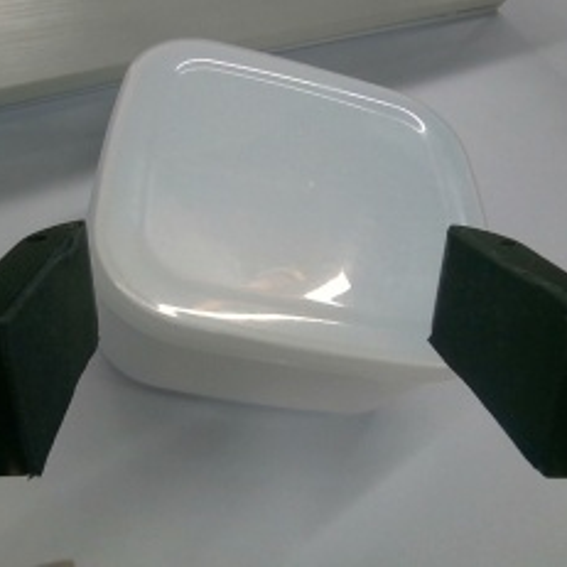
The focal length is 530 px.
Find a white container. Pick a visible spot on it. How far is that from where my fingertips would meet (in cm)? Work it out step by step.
Where the fingertips would meet: pixel (254, 249), depth ≈ 10.8 cm
White container: pixel (283, 192), depth ≈ 16.5 cm
Ahead = object depth - fingertip depth = 16.5 - 10.8 = 5.7 cm
Right of the fingertips ≈ 1.2 cm
Down from the fingertips ≈ -2.0 cm
Straight-line distance = sqrt(ahead^2 + right^2 + down^2) = sqrt(5.7^2 + 1.2^2 + (-2.0)^2) = 6.2 cm
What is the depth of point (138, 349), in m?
0.166
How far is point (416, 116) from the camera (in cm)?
20.0
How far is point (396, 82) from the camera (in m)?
0.314
